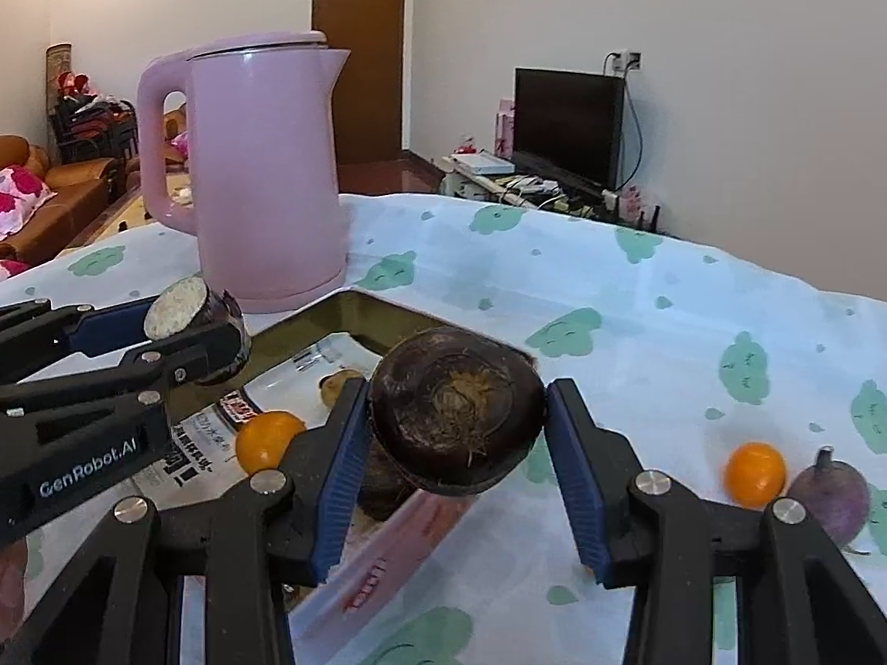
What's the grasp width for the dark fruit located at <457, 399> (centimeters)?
4.1 centimeters.
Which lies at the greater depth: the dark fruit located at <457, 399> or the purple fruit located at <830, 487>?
The purple fruit.
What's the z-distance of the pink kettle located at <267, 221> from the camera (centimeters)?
35.8 centimeters.
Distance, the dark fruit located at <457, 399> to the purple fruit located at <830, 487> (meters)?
0.199 meters.
